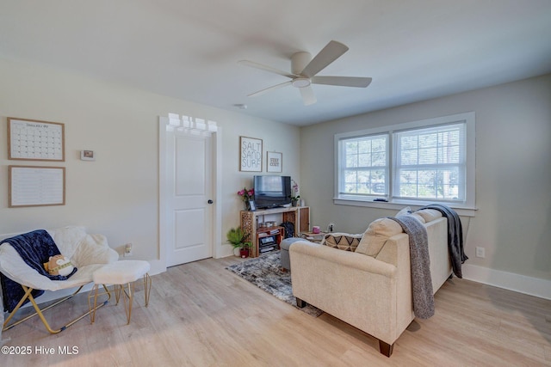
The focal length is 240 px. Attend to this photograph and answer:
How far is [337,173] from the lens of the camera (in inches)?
177

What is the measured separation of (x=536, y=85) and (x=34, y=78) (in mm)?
5351

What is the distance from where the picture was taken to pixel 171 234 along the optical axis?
3406 mm

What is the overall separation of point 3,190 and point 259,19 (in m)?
2.84

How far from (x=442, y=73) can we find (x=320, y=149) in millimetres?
2469

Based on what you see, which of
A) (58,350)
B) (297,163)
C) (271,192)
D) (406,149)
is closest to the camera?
(58,350)

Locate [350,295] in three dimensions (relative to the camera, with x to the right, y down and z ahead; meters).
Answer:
(0.58, 0.86, 1.81)

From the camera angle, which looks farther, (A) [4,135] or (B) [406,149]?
(B) [406,149]

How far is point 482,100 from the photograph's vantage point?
2.96 metres

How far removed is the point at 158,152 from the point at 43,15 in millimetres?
1736

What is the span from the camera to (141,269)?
7.02 feet

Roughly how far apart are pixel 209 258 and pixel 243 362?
2.33m

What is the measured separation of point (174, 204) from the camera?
3.44 m

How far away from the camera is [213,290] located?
8.84 ft

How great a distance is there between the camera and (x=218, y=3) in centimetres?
156

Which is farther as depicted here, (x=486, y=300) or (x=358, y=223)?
(x=358, y=223)

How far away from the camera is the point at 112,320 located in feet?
6.99

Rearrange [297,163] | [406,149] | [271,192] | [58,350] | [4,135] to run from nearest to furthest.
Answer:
[58,350]
[4,135]
[406,149]
[271,192]
[297,163]

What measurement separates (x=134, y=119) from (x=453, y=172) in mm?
4273

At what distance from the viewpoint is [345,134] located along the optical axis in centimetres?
436

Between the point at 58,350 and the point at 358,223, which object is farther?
the point at 358,223

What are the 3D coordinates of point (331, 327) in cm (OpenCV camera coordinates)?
(48, 123, 202)

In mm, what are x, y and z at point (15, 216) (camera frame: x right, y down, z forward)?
(-2541, 320, 2314)
